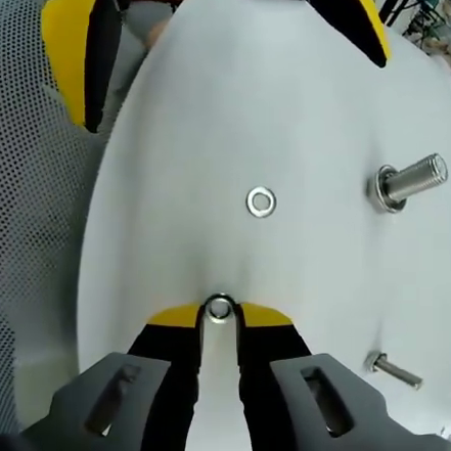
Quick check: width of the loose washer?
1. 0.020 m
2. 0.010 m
1. 0.020 m
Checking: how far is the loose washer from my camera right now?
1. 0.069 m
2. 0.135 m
2. 0.135 m
